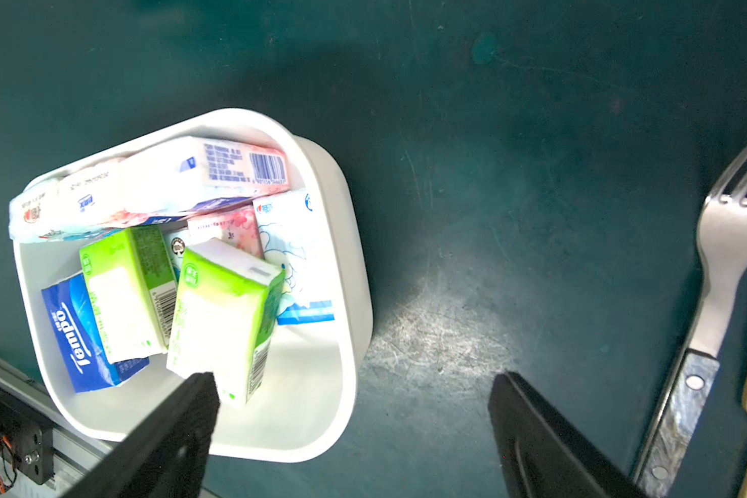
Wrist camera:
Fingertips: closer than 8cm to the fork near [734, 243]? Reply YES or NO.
NO.
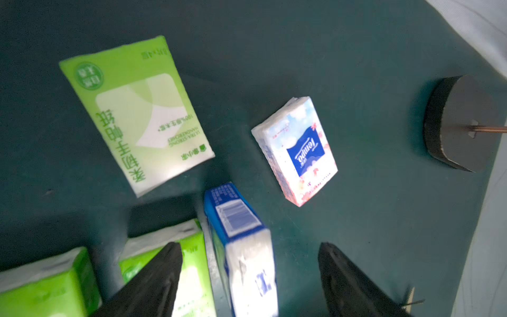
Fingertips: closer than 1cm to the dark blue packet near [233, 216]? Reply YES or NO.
NO.
